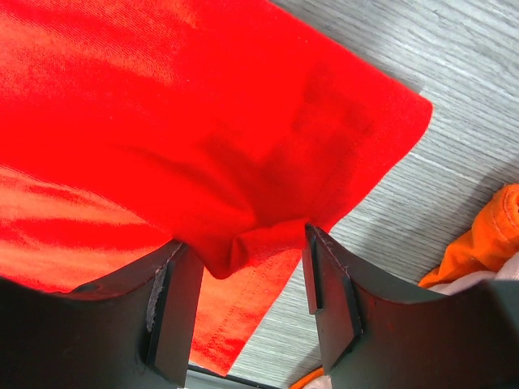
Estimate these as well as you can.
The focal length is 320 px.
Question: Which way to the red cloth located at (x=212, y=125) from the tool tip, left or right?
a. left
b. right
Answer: a. left

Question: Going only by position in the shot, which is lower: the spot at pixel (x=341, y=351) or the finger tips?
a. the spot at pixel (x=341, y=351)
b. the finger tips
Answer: a. the spot at pixel (x=341, y=351)

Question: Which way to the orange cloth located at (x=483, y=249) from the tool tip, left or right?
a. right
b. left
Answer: a. right

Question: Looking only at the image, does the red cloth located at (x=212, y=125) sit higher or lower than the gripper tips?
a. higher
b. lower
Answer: a. higher

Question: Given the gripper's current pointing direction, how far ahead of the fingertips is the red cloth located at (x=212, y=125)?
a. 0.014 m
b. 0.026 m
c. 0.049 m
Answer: b. 0.026 m

